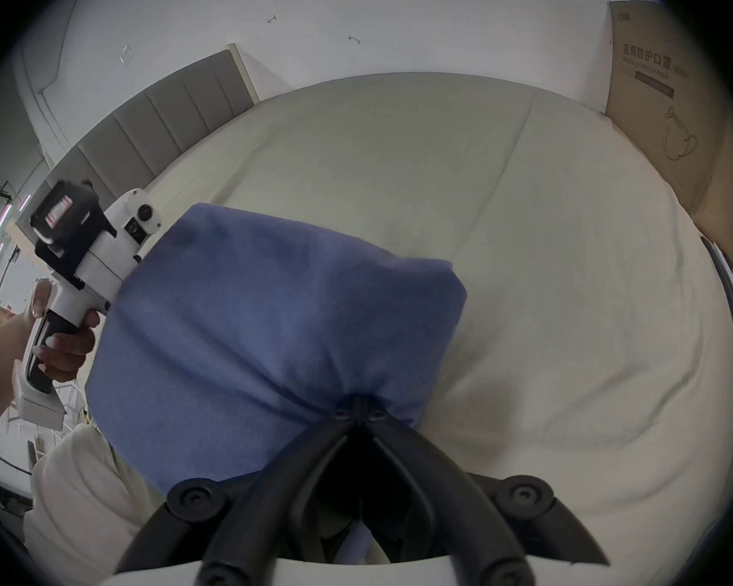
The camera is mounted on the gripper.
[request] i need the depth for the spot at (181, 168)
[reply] approx. 46.1 centimeters
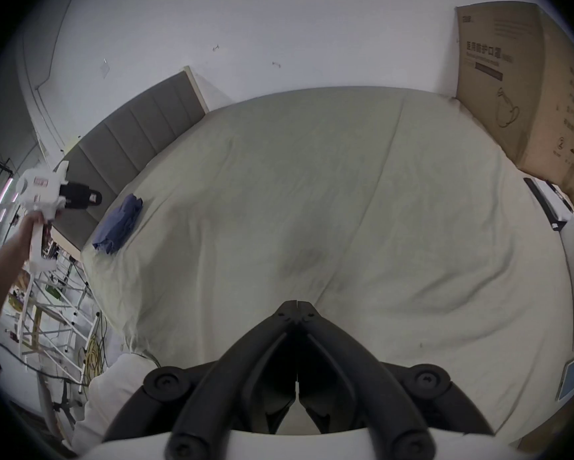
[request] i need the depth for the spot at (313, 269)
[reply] approx. 23.7 centimeters
